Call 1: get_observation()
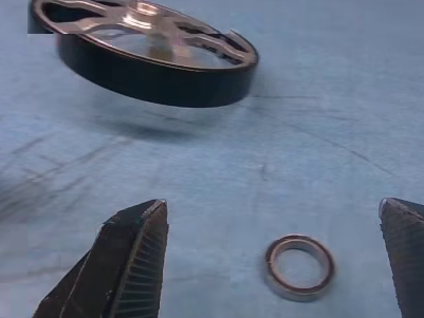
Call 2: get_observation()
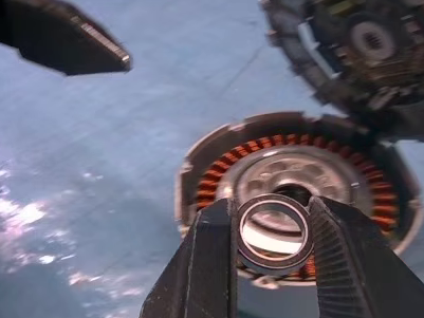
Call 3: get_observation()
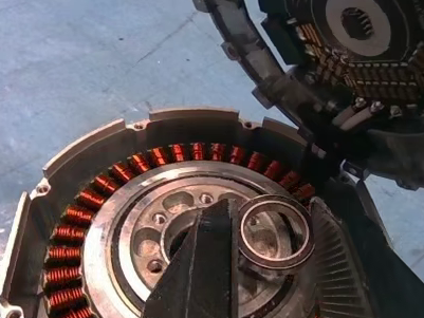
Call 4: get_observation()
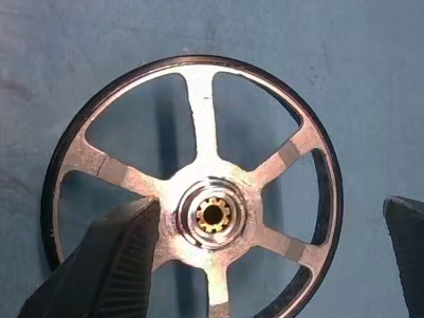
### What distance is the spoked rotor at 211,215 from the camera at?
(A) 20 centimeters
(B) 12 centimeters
B

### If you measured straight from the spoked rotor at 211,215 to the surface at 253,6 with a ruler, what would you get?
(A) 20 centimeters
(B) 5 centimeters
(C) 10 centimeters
C

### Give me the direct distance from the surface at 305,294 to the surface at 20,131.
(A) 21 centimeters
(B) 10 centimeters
B

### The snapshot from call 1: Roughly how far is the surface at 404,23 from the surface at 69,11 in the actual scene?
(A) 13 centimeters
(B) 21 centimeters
B

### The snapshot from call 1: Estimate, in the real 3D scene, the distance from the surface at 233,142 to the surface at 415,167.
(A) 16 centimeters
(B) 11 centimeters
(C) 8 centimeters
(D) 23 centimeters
C

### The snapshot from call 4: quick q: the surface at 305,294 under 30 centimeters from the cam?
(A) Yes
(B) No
A

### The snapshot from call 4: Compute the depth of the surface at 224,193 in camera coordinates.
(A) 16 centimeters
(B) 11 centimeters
B

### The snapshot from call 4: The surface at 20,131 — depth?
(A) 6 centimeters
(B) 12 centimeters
B

